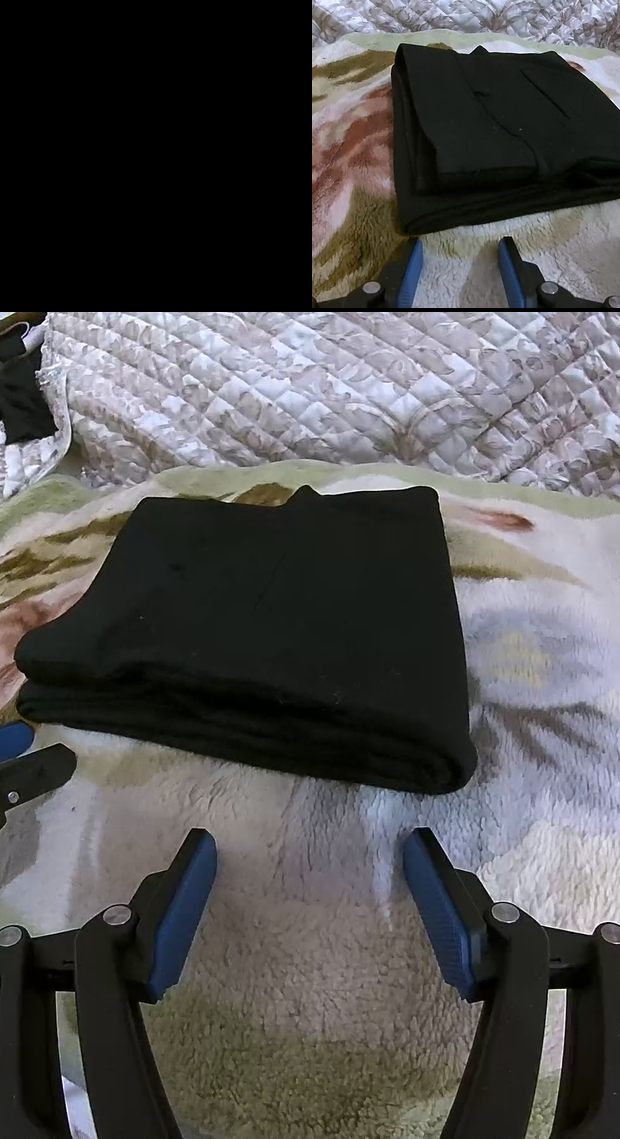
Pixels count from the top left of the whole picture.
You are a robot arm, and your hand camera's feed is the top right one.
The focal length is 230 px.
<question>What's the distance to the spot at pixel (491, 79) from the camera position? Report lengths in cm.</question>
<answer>About 19.2 cm.</answer>
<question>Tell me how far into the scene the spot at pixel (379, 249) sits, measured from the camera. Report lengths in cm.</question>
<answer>About 11.1 cm.</answer>
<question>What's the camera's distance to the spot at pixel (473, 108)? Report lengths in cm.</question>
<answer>About 15.5 cm.</answer>
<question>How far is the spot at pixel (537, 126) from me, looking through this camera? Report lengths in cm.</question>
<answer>About 15.0 cm.</answer>
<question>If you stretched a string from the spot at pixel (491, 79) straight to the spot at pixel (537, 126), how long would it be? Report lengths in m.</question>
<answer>About 0.067 m.</answer>
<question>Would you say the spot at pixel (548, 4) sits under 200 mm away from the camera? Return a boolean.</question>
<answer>False</answer>
